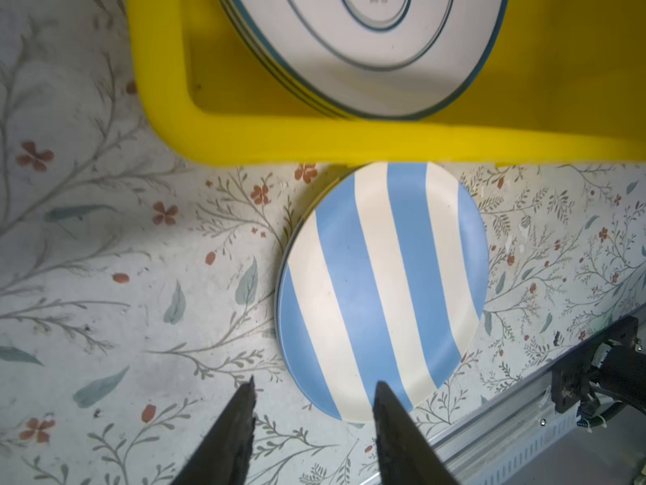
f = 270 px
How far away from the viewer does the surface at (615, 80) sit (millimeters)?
approximately 240 millimeters
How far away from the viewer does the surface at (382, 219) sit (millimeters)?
approximately 211 millimeters
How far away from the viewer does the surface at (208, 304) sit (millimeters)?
approximately 175 millimeters
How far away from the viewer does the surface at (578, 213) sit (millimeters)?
approximately 339 millimeters
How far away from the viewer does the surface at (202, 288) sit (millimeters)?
approximately 172 millimeters
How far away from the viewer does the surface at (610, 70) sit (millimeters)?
approximately 242 millimeters
